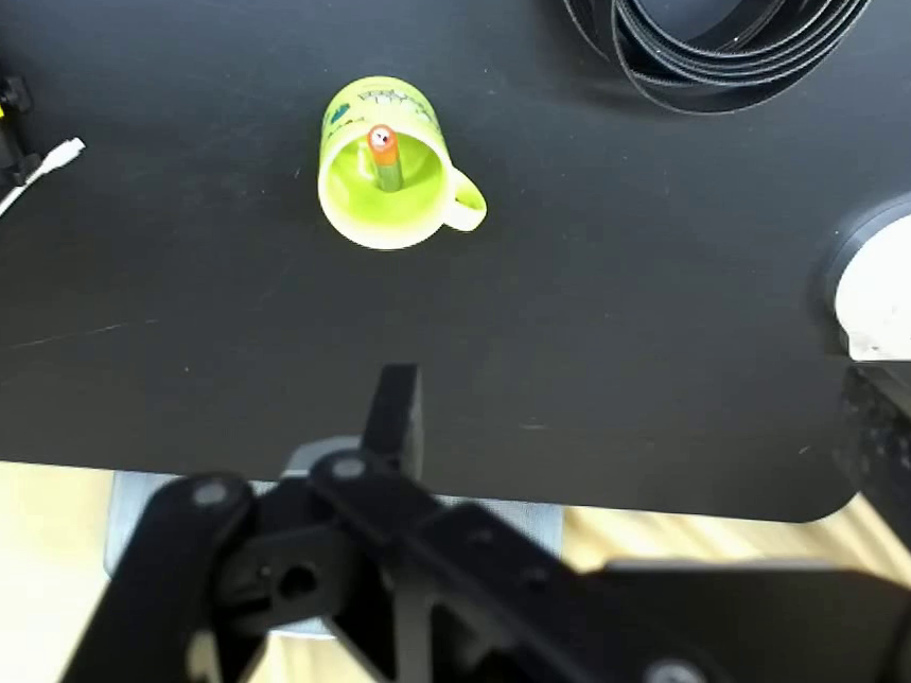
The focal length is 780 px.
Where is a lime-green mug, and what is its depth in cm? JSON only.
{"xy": [383, 220], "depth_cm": 53.6}
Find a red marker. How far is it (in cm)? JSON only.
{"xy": [383, 140], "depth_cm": 45.3}
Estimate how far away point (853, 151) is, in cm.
64.1
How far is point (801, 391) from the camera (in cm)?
79.1
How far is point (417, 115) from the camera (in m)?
0.499
